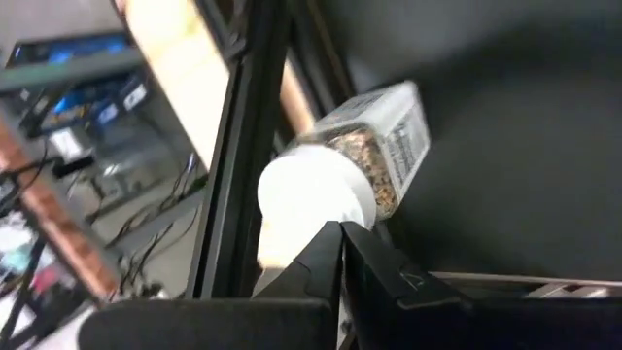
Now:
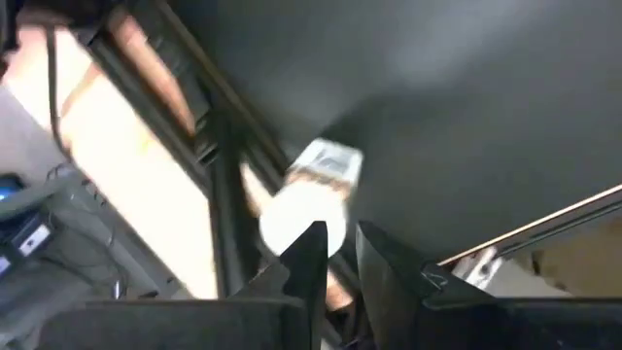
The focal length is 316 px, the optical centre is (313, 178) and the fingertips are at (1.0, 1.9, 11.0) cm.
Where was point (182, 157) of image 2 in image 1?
[224, 47]
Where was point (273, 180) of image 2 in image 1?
[324, 103]
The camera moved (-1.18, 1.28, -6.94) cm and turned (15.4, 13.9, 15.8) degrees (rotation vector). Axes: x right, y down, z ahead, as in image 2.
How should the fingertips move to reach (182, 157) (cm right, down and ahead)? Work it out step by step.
Same point in image 1: (224, 47)
Lens distortion: small
Corrected for the turn = (224, 47) rotated by (-15.4, -13.9, -15.8) degrees = (119, 169)
Parallax in x = 119 - 182 = -63 px
Pixels from centre = 119 - 313 = -194 px
Depth = (focal length * move right - pixels from centre * move ahead) / parallax = (316 * (-1.18) - (-194) * (-6.94)) / (-63) = (-372.88 - 1346.36) / (-63) = -1719.24 / (-63) = 27.3 cm
Right of the camera = (x - centre x) * depth / focal length = (182 - 313) * 27.3 / 316 = -11.3 cm
Down from the camera = (y - centre y) * depth / focal length = (157 - 178) * 27.3 / 316 = -1.8 cm
Offset = (right, down, depth) - fingertips = (-11.3, -1.8, 27.3) - (1.0, 1.9, 11.0) = (-12.3, -3.7, 16.3) cm
Is that point where the fingertips would close? no
